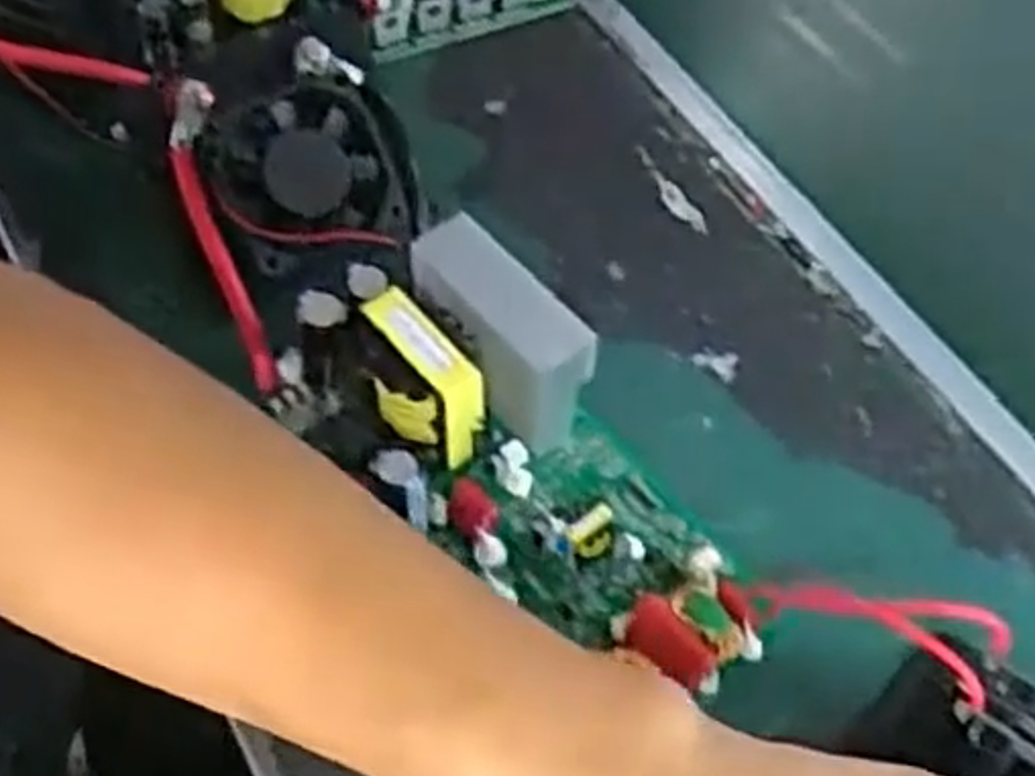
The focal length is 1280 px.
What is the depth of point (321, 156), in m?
0.459
